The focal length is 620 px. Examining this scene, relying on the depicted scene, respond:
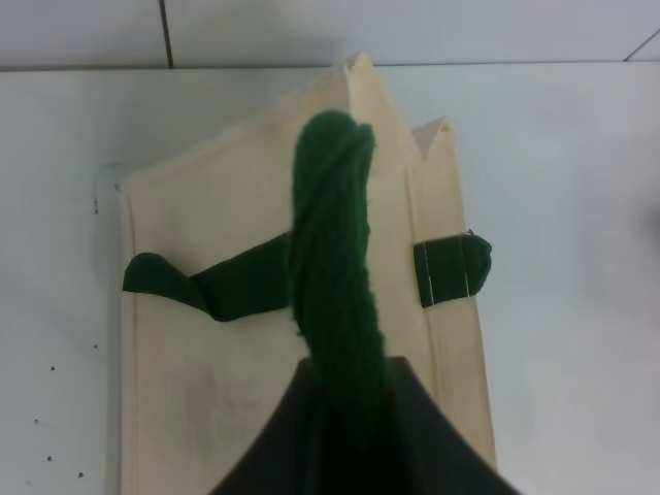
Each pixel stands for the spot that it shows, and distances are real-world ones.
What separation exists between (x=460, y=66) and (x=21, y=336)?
14.94 inches

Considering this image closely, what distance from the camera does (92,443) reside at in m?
0.41

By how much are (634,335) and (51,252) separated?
1.415 feet

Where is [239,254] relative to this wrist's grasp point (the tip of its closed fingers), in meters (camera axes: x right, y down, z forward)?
(-0.066, -0.028, 0.286)

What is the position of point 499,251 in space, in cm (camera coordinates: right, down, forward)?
(12.6, 0.0, 48.0)

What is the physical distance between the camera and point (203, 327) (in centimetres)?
42.1

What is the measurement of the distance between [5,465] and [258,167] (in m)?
0.25

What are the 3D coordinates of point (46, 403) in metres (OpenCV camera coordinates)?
(-0.188, 0.099, 0.411)

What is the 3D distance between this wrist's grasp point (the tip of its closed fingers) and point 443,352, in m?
0.33

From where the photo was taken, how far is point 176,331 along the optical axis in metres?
0.42

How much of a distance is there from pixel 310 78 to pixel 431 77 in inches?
3.80

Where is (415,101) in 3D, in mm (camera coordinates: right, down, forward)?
(62, -118, 492)

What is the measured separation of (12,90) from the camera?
0.45 m

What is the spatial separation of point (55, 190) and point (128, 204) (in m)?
0.05

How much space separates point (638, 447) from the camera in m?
0.47

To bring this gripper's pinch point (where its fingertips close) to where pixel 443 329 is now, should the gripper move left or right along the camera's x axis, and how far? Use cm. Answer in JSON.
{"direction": "right", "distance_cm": 7.3}

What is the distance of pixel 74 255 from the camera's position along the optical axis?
0.43m

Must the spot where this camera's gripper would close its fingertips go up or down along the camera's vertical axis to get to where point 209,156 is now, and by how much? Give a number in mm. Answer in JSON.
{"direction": "up", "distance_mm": 96}

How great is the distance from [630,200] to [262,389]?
1.074ft

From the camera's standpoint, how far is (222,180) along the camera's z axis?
0.43m

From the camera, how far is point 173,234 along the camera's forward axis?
0.43 metres

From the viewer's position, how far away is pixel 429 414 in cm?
10.1
